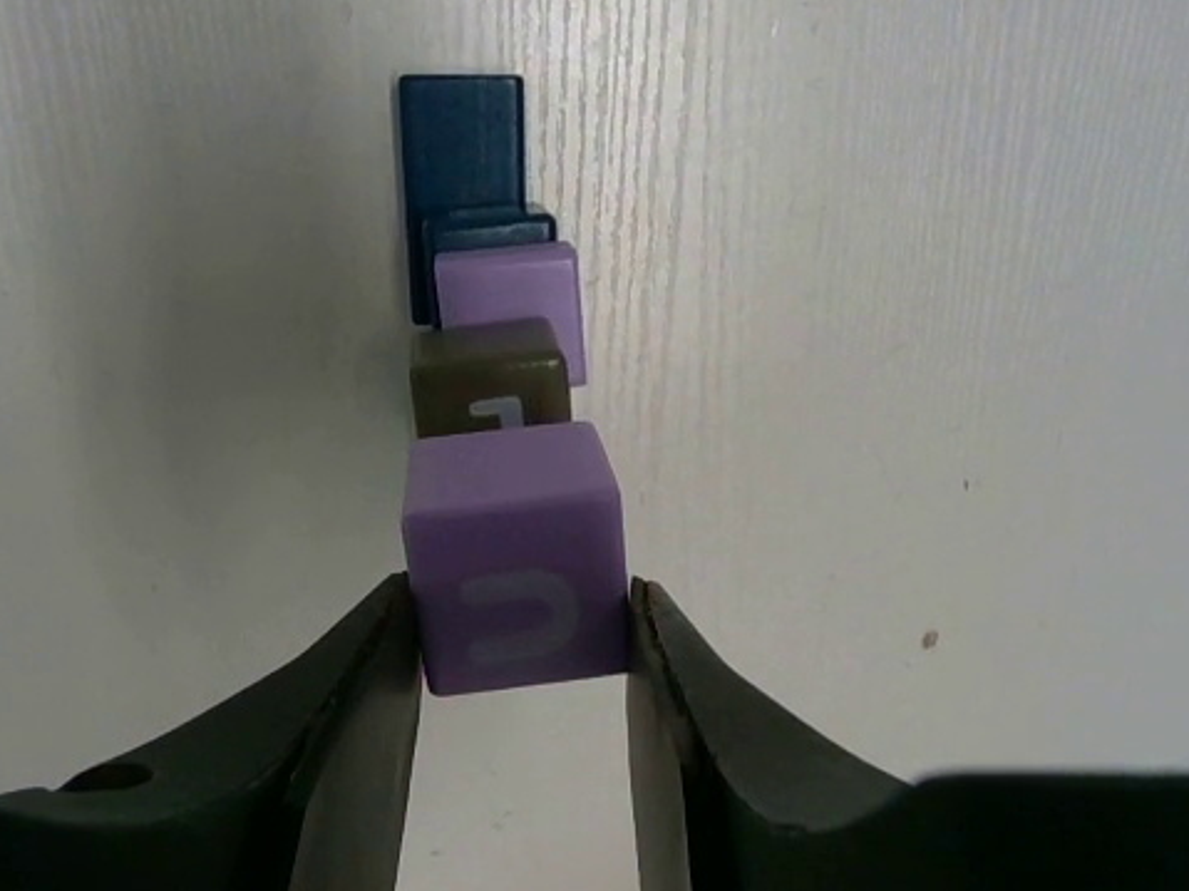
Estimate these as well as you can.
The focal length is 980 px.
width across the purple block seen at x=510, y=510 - 2.9 cm.
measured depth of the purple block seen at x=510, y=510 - 12.9 cm.
